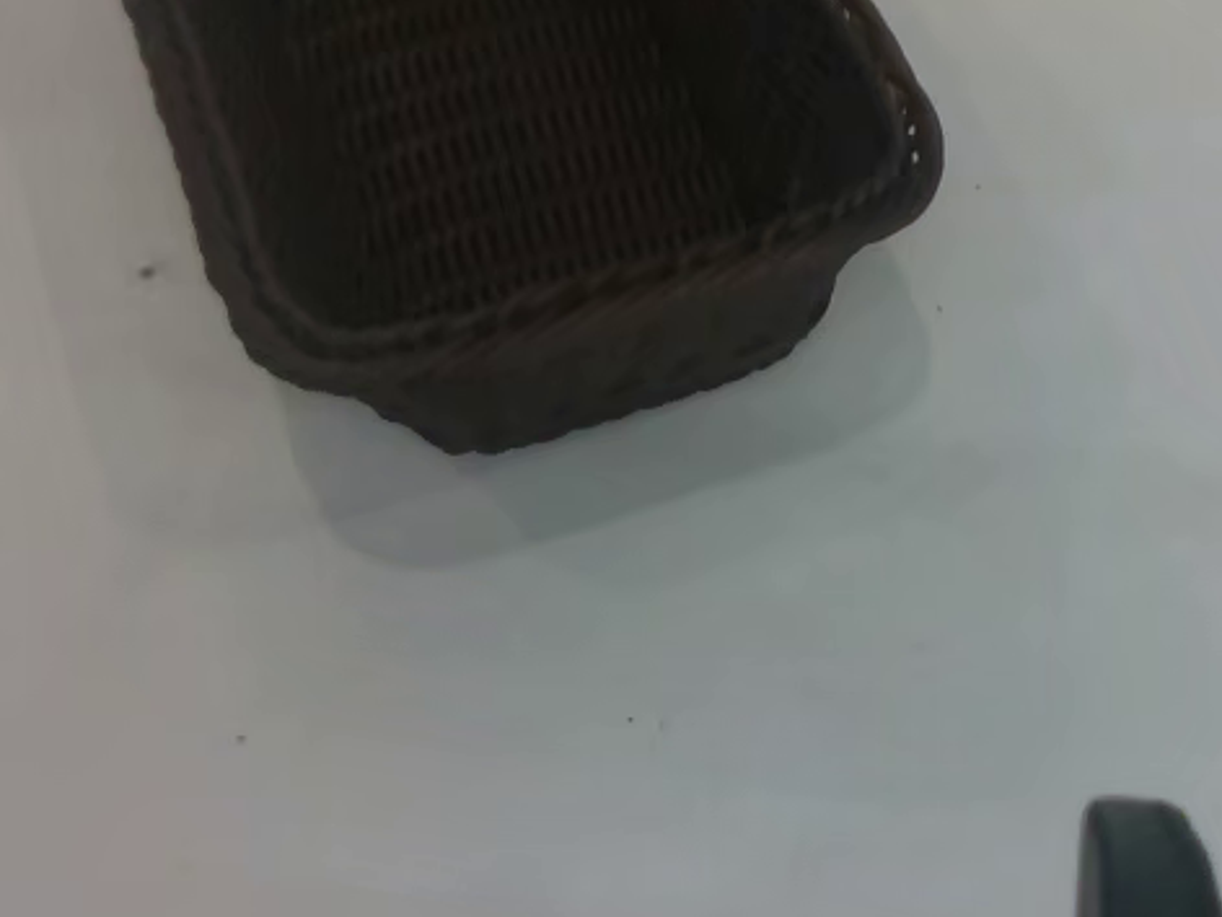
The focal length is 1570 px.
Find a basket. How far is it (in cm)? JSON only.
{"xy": [537, 156], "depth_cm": 55.2}
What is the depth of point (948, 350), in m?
0.527
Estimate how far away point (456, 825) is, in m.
0.433
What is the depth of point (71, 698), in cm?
44.4
